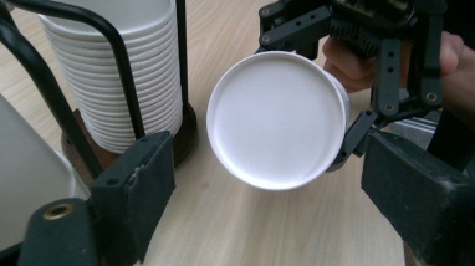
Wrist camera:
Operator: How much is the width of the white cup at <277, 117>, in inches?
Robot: 2.1 in
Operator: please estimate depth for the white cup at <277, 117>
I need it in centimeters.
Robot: 10.5 cm
